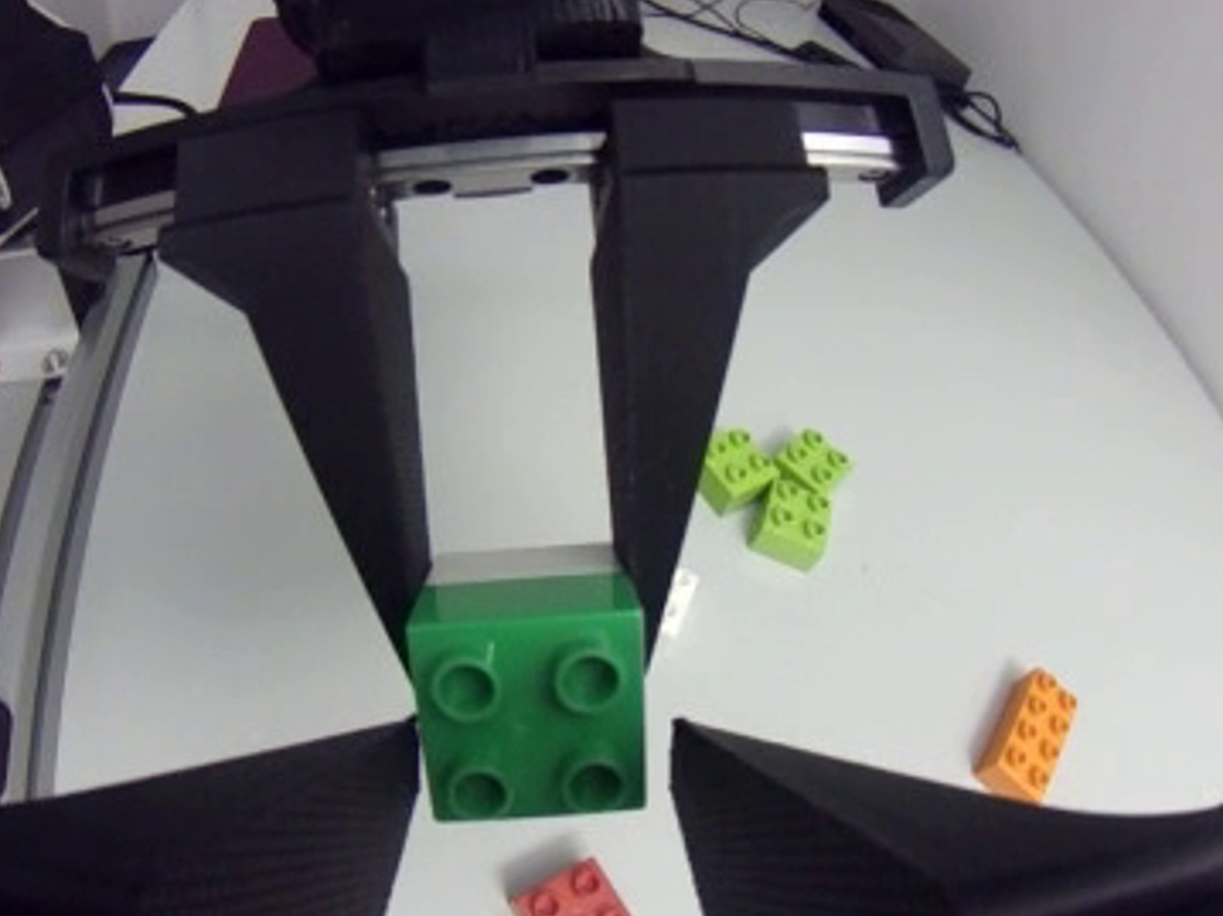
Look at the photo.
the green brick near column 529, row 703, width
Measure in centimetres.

About 3.8 cm.

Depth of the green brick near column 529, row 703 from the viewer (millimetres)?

About 133 mm.

